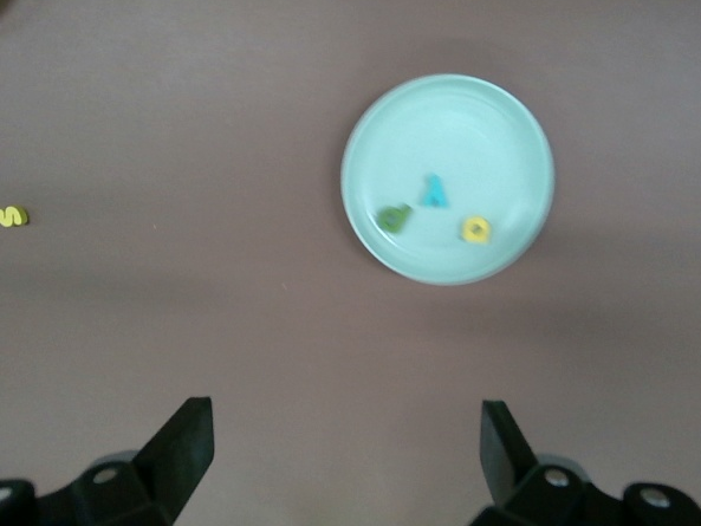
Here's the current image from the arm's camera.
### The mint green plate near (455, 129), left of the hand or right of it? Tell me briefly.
Right!

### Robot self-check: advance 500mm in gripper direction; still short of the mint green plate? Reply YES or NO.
NO

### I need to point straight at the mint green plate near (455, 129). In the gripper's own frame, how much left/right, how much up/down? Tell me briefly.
Go 85mm to the right and 137mm up.

